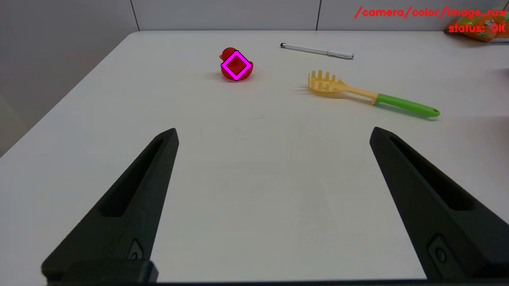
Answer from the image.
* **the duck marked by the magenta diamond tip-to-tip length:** 0.052 m
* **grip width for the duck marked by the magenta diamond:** 0.037 m
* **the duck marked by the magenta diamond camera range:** 0.391 m
